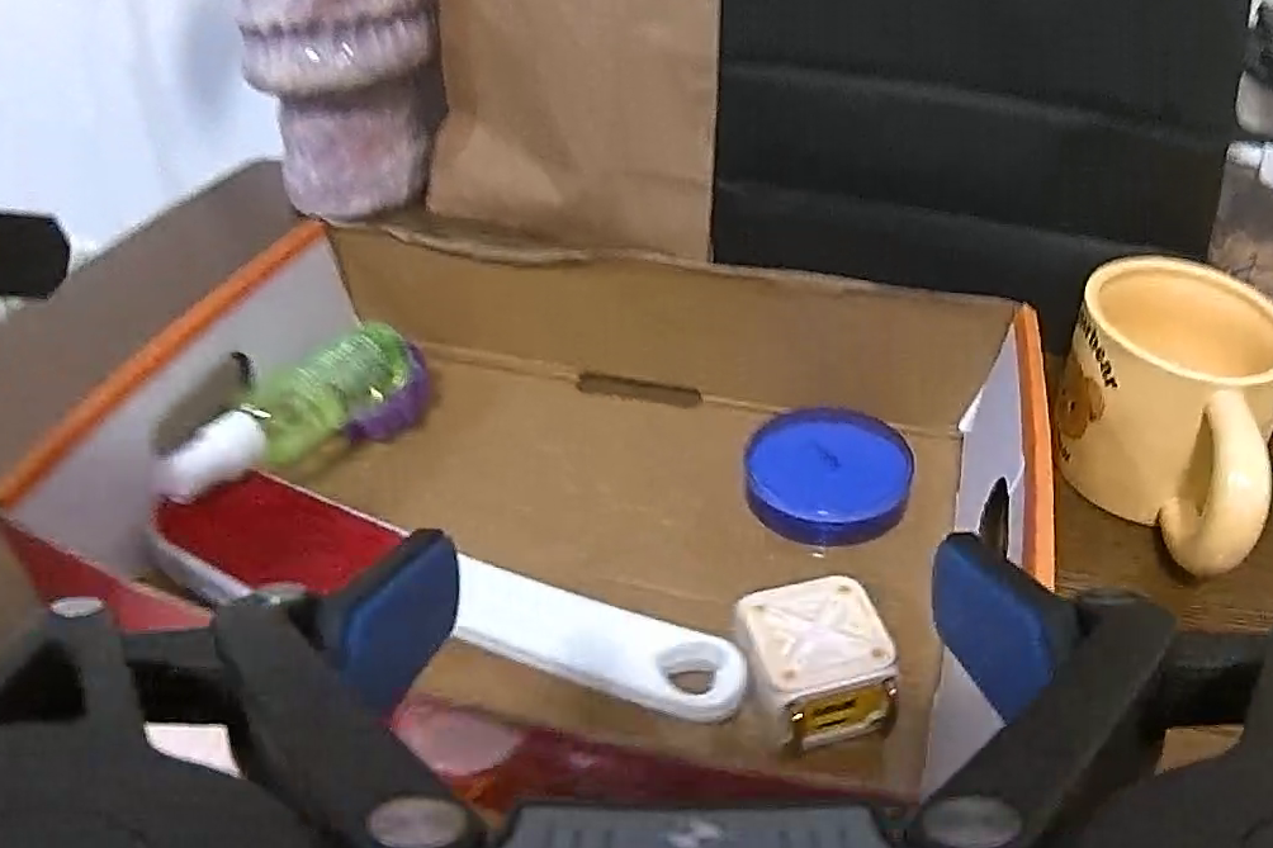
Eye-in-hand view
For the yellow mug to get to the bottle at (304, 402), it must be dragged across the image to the left.
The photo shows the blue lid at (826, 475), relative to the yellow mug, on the left.
